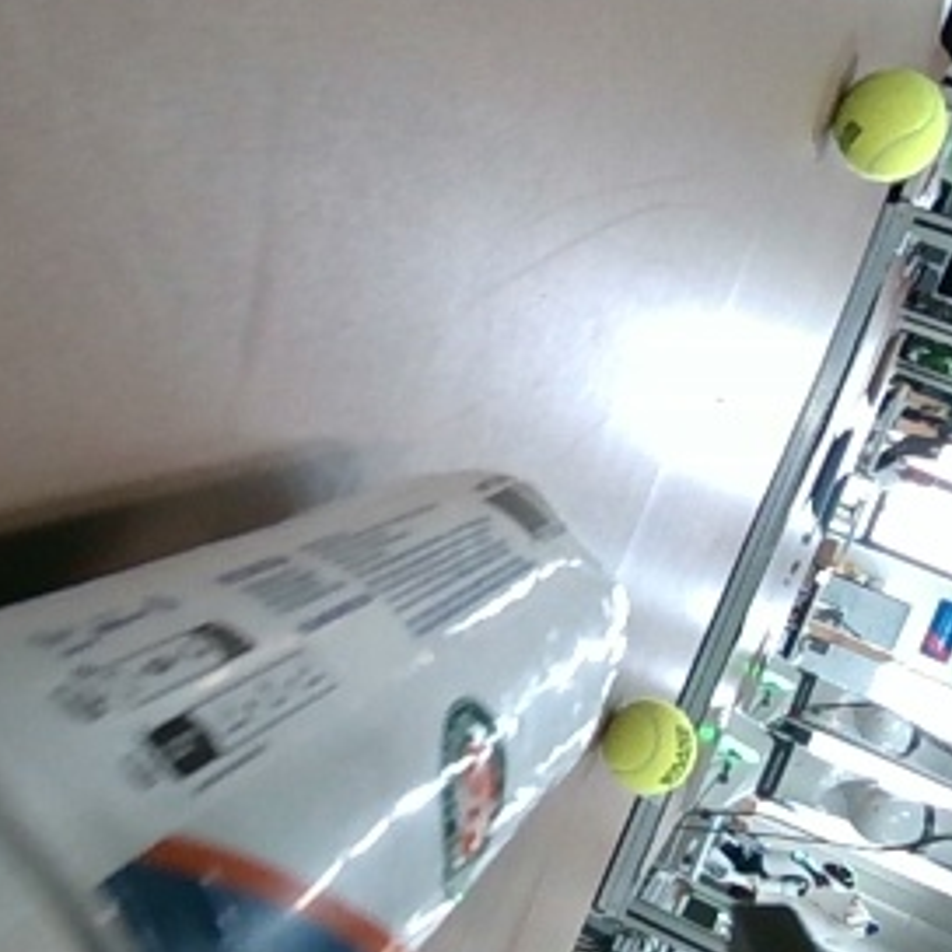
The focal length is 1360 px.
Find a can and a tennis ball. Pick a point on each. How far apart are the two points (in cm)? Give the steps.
Can: pixel (183, 792), depth ~ 14.7 cm
Tennis ball: pixel (890, 120), depth ~ 85.4 cm
Offset in the image plane ~ 41.2 cm
Depth offset = 85.4 - 14.7 = 70.7 cm
Distance = sqrt(offset in the image plane**2 + depth offset**2) = sqrt(41.2**2 + 70.7**2) = 81.8 cm
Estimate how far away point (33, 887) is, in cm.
12.8
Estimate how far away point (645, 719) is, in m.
1.005
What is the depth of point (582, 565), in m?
0.279
